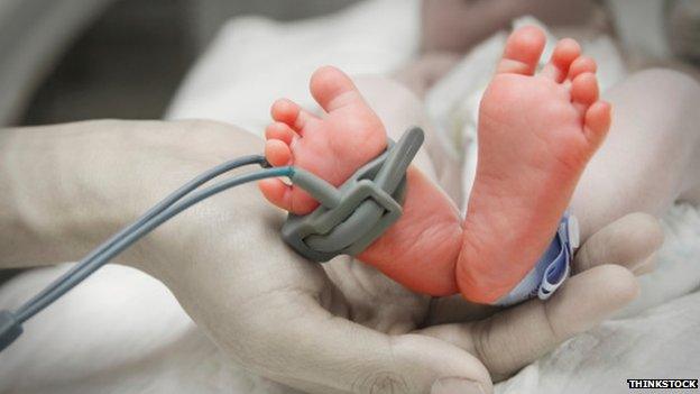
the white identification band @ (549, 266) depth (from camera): 31.0 centimetres
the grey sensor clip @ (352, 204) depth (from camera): 29.9 centimetres
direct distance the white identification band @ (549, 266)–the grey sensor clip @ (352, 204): 5.5 centimetres
